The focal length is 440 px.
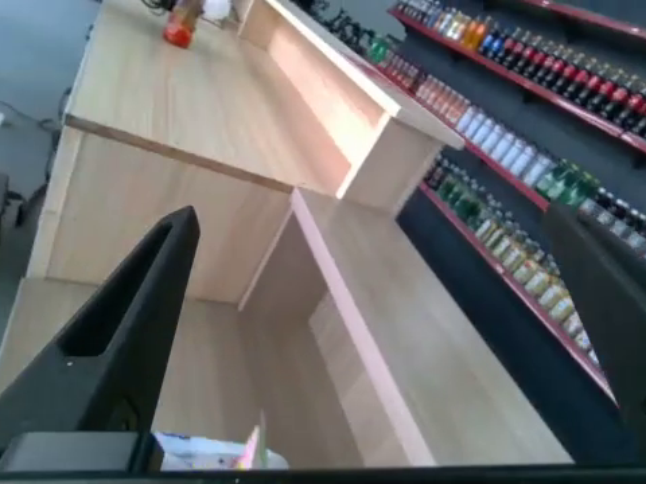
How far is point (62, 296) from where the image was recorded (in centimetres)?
60.3

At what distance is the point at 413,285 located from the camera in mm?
538

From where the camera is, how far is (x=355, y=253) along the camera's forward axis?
53.1cm

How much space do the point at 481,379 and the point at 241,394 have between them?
13.02 inches

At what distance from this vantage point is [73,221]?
1.954 feet

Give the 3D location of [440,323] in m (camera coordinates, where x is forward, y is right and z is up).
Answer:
(0.490, 0.132, -0.092)

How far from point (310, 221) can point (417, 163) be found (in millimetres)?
240

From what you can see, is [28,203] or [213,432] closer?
[213,432]

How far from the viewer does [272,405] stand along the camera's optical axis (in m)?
0.621

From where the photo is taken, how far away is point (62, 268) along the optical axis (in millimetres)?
631

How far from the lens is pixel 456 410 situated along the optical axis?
0.375 meters

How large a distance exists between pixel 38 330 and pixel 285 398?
33.5 centimetres

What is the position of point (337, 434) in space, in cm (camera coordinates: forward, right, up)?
(63.1, 2.0, -27.9)

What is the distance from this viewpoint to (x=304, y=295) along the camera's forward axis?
77.9cm

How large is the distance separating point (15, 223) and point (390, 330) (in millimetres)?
1604

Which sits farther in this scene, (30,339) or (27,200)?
(27,200)

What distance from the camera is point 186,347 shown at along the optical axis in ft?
2.063

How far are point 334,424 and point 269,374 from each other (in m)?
0.120

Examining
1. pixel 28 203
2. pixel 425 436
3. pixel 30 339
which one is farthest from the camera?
pixel 28 203

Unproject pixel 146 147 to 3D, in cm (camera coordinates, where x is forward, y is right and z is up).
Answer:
(56.3, -22.6, 12.1)

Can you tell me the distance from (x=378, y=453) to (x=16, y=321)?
0.482 m

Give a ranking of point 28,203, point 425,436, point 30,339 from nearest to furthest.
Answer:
point 425,436 → point 30,339 → point 28,203

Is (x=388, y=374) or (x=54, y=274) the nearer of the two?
(x=388, y=374)
